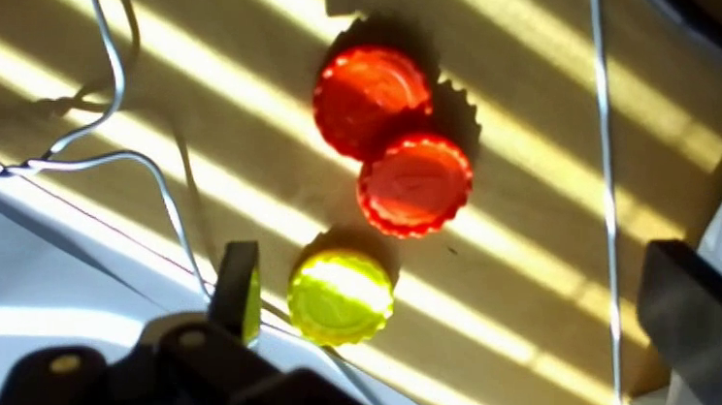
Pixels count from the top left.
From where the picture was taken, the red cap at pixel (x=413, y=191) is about 0.19 m away.
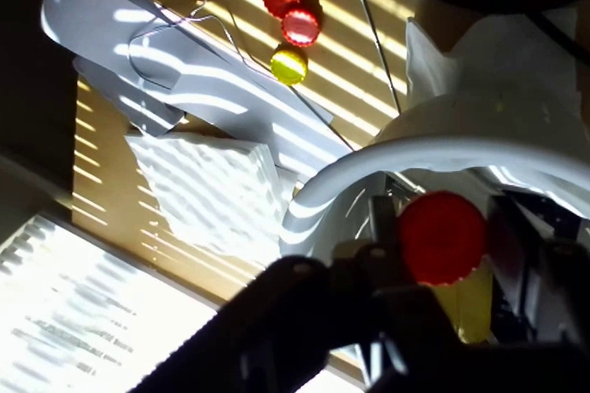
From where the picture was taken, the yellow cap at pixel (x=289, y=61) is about 0.44 m away.
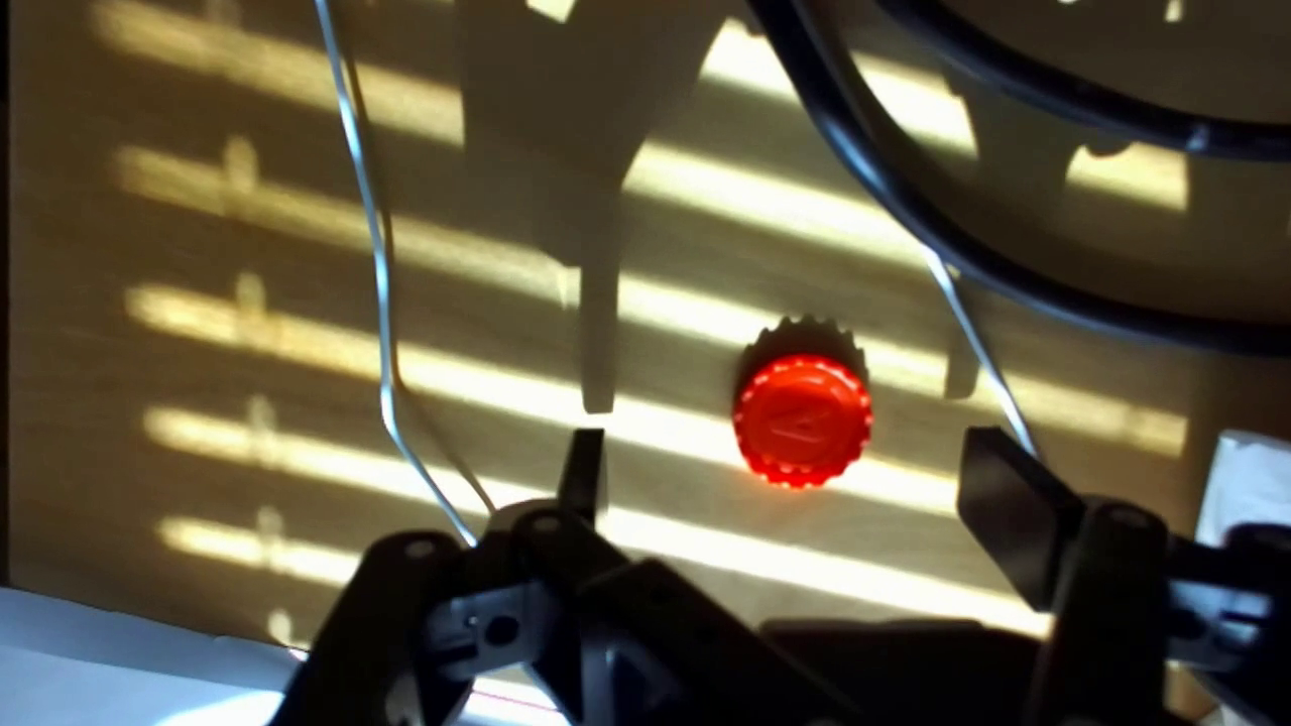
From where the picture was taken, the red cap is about 0.17 m away.
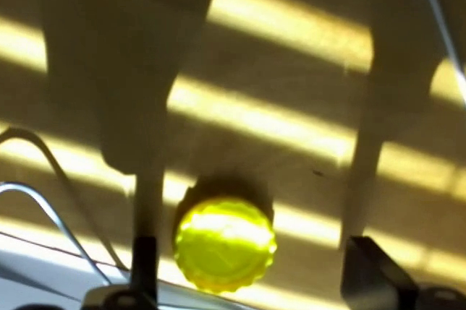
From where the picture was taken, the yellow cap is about 0.16 m away.
